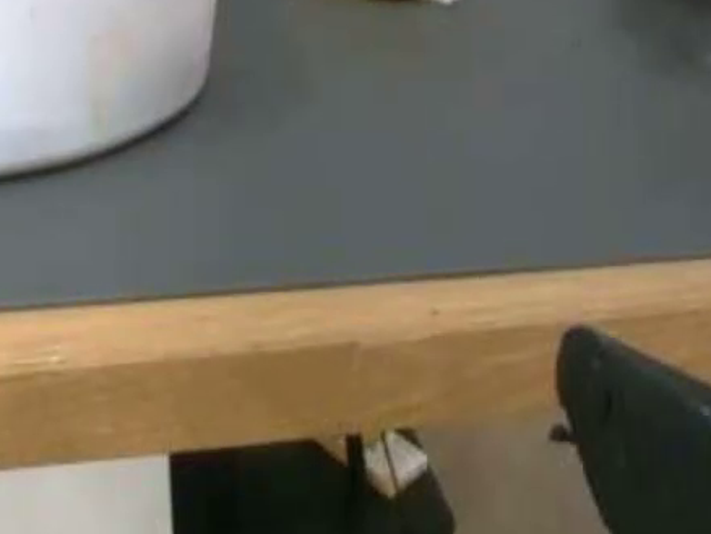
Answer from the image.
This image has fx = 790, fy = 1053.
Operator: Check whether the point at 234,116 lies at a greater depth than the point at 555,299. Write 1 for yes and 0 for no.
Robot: 1
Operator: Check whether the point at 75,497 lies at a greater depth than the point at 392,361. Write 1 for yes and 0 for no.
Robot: 1
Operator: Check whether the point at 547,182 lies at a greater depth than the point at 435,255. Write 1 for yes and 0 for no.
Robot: 1
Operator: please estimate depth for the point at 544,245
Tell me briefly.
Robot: Estimated at 9.9 inches.
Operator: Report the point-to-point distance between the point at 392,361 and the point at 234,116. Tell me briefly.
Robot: That's roughly 5.4 inches.
